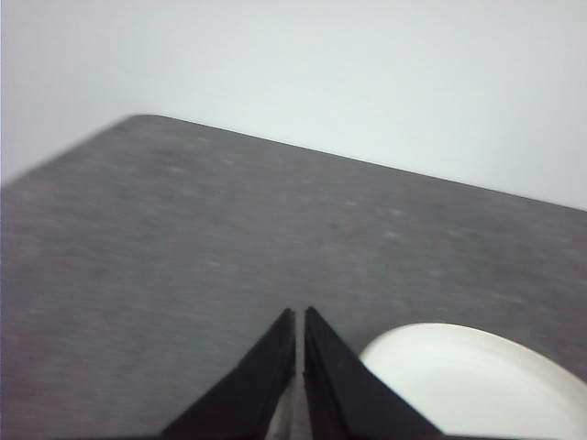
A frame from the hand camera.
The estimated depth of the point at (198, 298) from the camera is 33.6 cm.
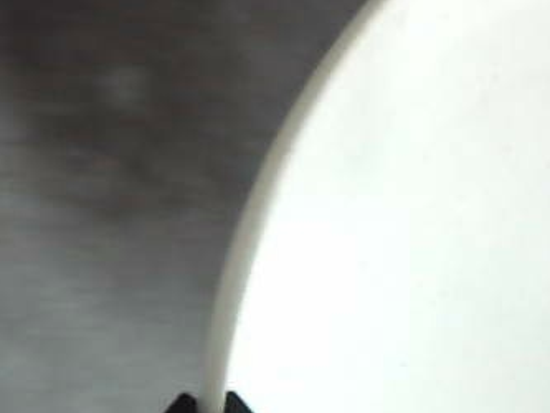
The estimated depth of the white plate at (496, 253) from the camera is 17.8 cm.
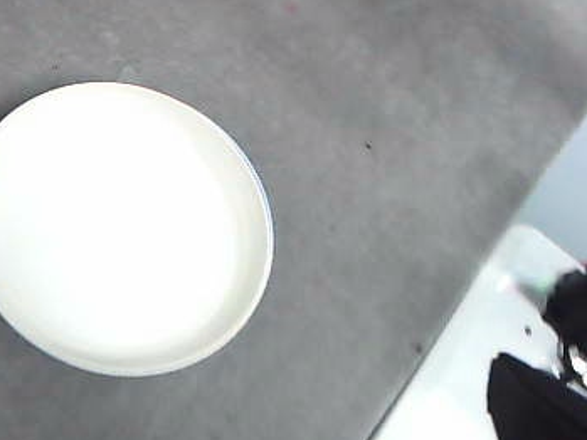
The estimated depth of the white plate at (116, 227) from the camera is 50.2 cm.
